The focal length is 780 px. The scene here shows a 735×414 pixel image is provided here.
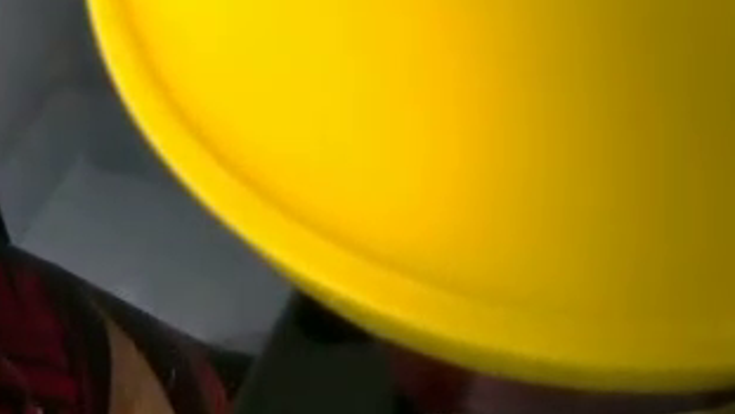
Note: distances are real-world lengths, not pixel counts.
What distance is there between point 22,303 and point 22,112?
16.8cm

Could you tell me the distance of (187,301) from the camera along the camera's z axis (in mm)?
260

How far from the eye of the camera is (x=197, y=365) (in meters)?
0.214

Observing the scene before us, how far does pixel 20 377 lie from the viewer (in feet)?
0.460

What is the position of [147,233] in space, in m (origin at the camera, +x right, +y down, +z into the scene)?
(-0.070, 0.008, 0.271)

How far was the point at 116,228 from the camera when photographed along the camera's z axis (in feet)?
0.899

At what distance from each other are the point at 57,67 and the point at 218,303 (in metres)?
0.115

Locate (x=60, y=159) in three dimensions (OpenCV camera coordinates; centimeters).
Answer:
(-10.4, -1.7, 28.8)

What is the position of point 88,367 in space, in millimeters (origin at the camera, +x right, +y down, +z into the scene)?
(-51, 30, 160)

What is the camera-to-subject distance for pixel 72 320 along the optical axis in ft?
0.531

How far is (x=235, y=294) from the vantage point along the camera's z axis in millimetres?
258

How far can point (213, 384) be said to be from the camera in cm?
21.8

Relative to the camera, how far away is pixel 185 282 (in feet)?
0.861

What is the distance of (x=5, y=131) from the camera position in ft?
0.971
